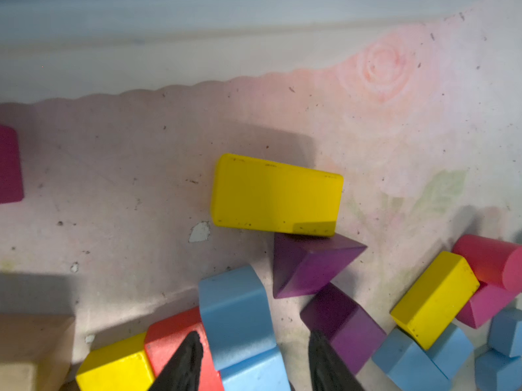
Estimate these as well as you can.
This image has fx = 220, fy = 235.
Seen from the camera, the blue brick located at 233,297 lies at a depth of 10.0cm.
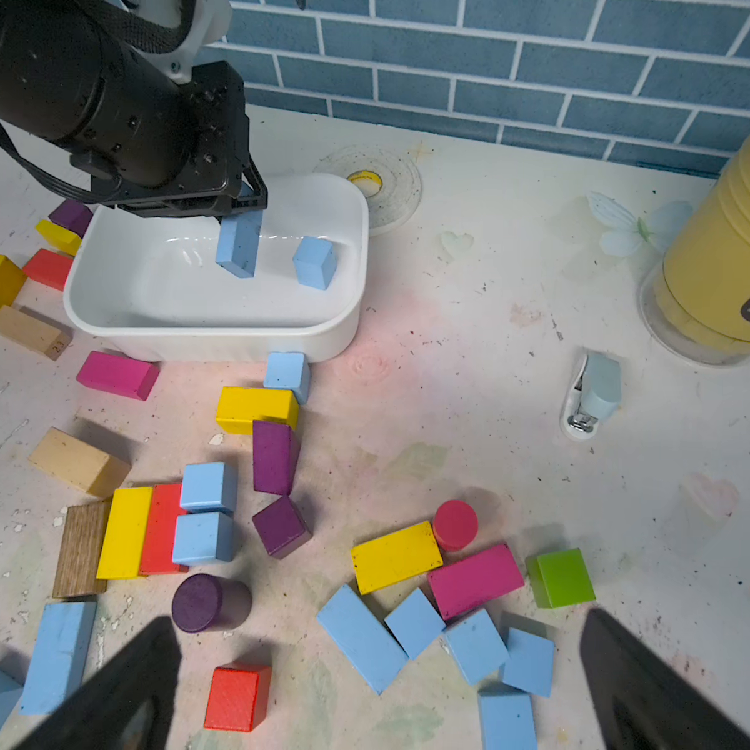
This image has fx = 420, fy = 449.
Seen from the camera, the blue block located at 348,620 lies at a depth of 27.9cm.
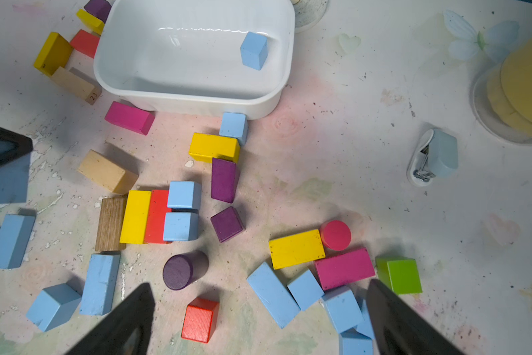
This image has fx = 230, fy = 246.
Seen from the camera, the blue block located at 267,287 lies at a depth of 24.9cm.
